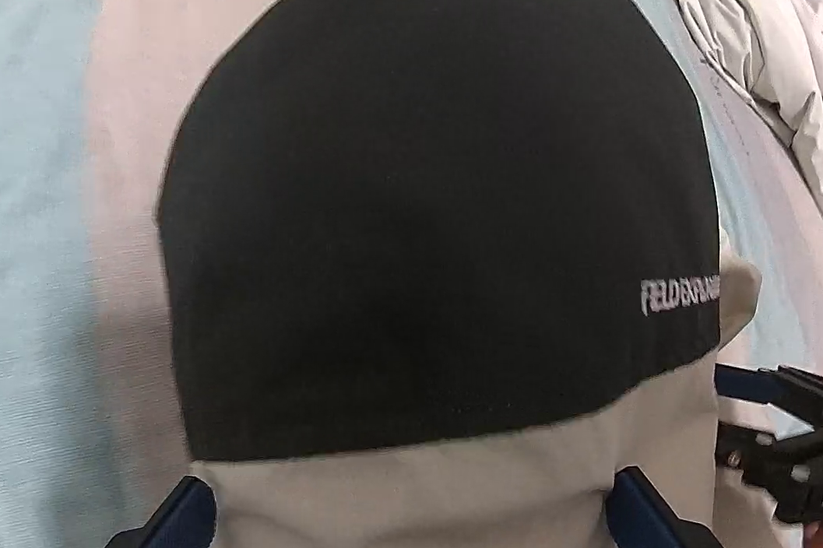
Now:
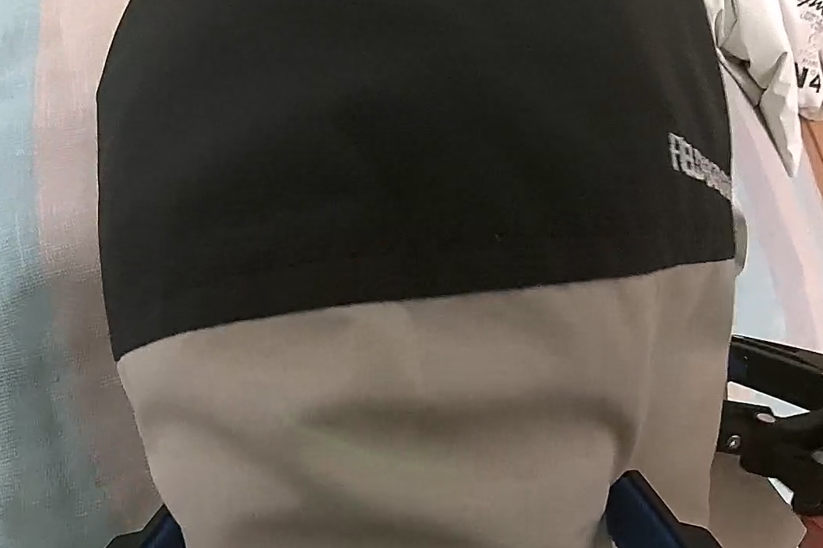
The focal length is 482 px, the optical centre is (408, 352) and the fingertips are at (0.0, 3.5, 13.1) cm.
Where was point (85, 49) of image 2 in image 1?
[134, 155]
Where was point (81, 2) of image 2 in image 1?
[126, 109]
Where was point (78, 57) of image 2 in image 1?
[128, 162]
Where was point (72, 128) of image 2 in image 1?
[130, 232]
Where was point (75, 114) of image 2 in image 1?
[131, 219]
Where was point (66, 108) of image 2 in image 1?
[122, 213]
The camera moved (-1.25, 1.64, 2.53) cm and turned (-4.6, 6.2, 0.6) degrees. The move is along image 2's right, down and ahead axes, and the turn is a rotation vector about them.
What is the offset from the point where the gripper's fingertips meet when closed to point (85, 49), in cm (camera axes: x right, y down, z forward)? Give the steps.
Match in image 1: (134, 155)
Lens distortion: too large to triangulate
Estimated depth ~ 11.5 cm
Right of the camera ~ -11.4 cm
Down from the camera ~ -10.7 cm
Offset = (right, down, depth) - fingertips = (-11.4, -10.7, 11.5) - (0.0, 3.5, 13.1) = (-11.4, -14.2, -1.6) cm
Would the fingertips close on that exact spot? no
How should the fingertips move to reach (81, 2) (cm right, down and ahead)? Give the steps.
Match in image 1: (126, 109)
Lens distortion: too large to triangulate
Estimated depth ~ 11.2 cm
Right of the camera ~ -12.4 cm
Down from the camera ~ -13.2 cm
Offset = (right, down, depth) - fingertips = (-12.4, -13.2, 11.2) - (0.0, 3.5, 13.1) = (-12.4, -16.7, -1.9) cm
Would the fingertips close on that exact spot? no
